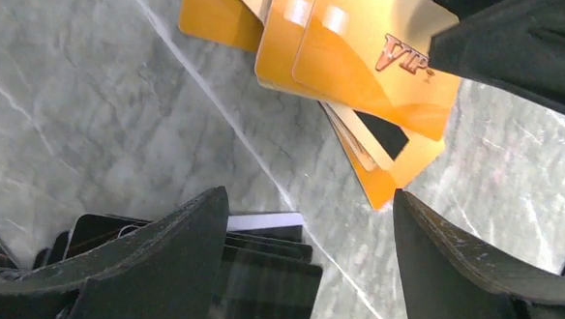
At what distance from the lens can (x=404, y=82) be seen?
0.565 feet

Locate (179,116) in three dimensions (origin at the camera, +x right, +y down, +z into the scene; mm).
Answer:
(-35, -15, 146)

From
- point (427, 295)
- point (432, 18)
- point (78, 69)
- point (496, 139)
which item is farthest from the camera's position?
point (496, 139)

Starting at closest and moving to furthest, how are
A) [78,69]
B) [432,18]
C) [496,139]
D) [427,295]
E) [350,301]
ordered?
[427,295] < [78,69] < [432,18] < [350,301] < [496,139]

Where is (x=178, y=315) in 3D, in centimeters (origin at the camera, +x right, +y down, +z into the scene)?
(-2.5, 3.8, 10.5)

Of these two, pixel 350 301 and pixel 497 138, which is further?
pixel 497 138

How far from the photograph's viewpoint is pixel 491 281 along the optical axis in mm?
67

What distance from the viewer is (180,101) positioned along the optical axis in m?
0.14

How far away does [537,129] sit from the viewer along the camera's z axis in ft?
0.83

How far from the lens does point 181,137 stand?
0.484 ft

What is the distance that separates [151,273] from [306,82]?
0.285 feet

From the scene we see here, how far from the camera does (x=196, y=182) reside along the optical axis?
0.15 metres

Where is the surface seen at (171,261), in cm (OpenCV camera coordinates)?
(-2.5, 2.3, 10.0)

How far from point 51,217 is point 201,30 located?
0.07 meters

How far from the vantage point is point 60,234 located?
0.14 meters

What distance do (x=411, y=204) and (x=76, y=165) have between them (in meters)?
0.10

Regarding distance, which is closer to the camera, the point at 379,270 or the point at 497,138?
the point at 379,270

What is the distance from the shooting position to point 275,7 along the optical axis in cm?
13.9

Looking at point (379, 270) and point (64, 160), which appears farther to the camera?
point (379, 270)

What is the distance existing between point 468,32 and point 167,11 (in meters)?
0.10

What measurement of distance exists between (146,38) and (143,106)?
22mm

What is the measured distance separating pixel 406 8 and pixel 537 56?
2.15 inches

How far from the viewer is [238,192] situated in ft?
0.53
